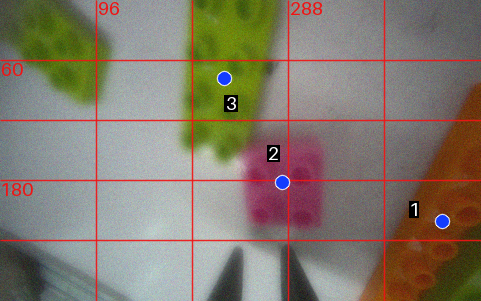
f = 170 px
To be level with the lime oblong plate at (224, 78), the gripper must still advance 14 millimeters.
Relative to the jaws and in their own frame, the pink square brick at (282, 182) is 12 millimeters to the right, 46 millimeters up and 3 millimeters back.
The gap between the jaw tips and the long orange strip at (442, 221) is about 82 millimeters.
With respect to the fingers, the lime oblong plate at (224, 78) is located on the left.
